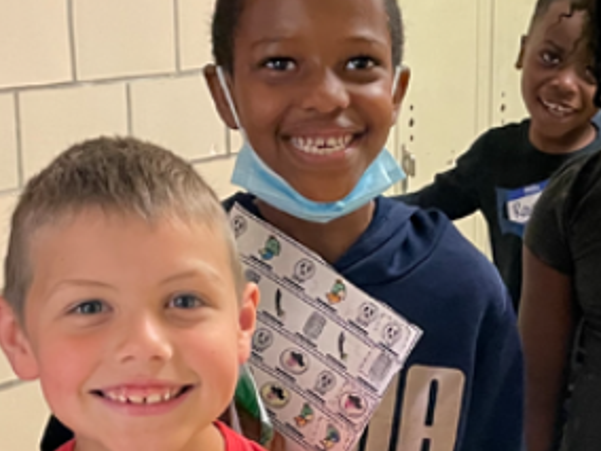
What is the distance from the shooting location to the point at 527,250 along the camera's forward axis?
1.72 metres

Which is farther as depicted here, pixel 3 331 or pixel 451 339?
pixel 451 339

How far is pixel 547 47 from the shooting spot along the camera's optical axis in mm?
2062

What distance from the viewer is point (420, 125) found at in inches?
113

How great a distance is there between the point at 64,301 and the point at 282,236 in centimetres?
38

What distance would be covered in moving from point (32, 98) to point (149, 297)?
1271mm

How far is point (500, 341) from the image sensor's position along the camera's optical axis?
1.25 meters

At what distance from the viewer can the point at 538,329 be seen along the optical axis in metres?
1.70

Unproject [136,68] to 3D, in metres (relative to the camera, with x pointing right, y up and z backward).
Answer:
(-0.34, 0.33, -2.28)

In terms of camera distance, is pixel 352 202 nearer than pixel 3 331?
No

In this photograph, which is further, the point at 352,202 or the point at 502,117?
the point at 502,117

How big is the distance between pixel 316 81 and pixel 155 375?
0.44 meters

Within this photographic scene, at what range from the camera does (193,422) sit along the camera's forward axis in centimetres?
96

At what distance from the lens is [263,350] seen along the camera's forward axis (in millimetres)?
1257

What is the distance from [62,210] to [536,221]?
945 millimetres

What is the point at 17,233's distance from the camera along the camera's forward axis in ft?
3.28

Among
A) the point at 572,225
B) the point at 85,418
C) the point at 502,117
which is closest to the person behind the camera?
the point at 85,418

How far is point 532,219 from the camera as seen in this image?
5.65ft

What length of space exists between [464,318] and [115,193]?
1.50 ft

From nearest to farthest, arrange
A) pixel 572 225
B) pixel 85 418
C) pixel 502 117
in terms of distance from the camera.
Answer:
pixel 85 418
pixel 572 225
pixel 502 117

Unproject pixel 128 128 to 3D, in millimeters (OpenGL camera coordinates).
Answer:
(-362, 205, -2280)

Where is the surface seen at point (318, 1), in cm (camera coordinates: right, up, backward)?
(2, 25, -122)

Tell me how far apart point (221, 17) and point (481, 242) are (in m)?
1.94
